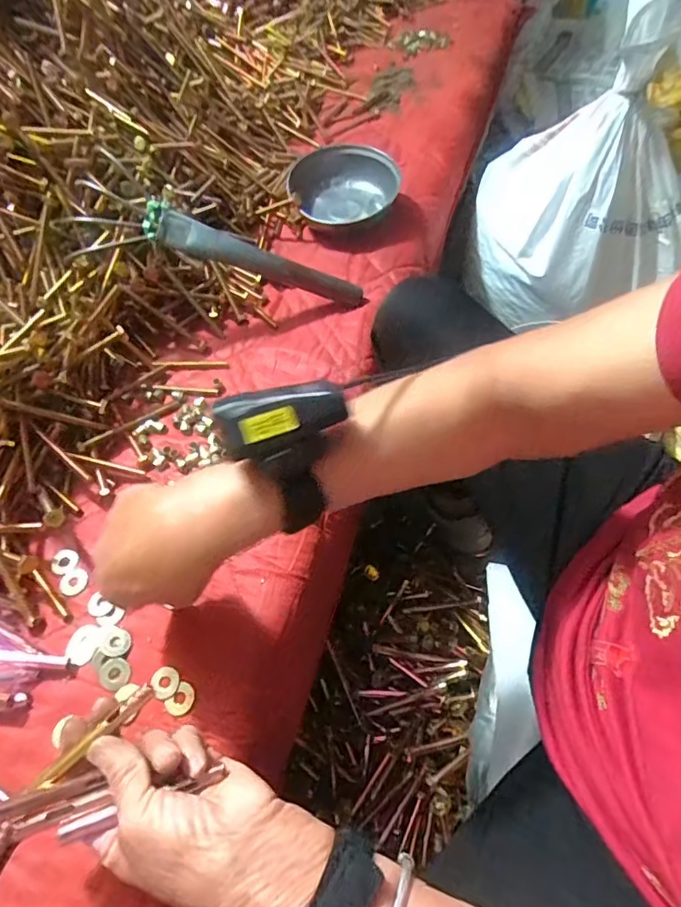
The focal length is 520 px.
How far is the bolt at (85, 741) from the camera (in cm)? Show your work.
Endpoints: (29, 791), (151, 688)
Actual span ≈ 9.2 cm
Span in pixels = √((151 - 29)² + (791 - 688)²) = 160 px
Depth = focal length × actual span / span in pixels = 520 × 9.2 / 160 = 29.9 cm
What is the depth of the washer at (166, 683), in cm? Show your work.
Endpoints: (163, 666), (163, 701)
Actual span ≈ 2.5 cm
Span in pixels = 701 - 666 = 35 px
Depth = focal length × actual span / span in pixels = 520 × 2.5 / 35 = 37.1 cm
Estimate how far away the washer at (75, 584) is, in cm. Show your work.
Endpoints: (60, 591), (87, 573)
Actual span ≈ 2.7 cm
Span in pixels = √((87 - 60)² + (591 - 573)²) = 32 px
Depth = focal length × actual span / span in pixels = 520 × 2.7 / 32 = 43.9 cm
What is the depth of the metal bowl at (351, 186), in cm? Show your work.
Endpoints: (287, 186), (400, 186)
Actual span ≈ 15.0 cm
Span in pixels = 400 - 287 = 113 px
Depth = focal length × actual span / span in pixels = 520 × 15.0 / 113 = 69.0 cm
